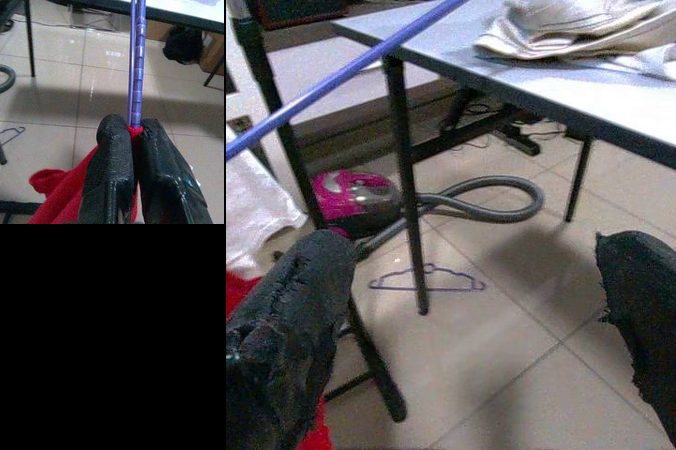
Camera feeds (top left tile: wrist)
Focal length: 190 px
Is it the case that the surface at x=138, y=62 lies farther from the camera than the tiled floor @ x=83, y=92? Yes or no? no
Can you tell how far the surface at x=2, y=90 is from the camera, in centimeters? about 107.7 centimeters
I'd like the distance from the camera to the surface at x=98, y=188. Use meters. about 0.056 meters
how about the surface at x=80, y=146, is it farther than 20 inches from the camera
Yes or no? yes
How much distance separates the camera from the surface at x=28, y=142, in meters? about 0.904 meters
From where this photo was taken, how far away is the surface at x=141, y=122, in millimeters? about 85 millimeters
